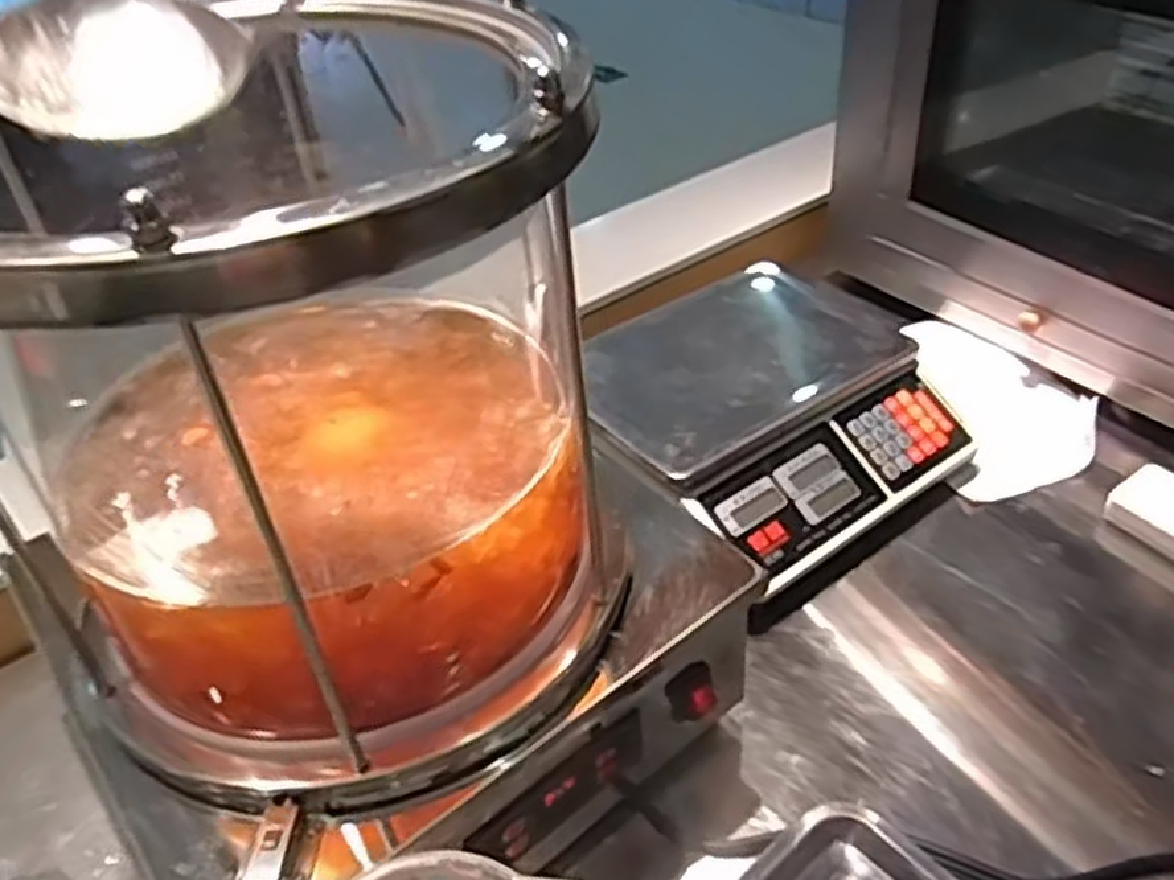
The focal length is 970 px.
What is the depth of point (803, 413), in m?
0.91
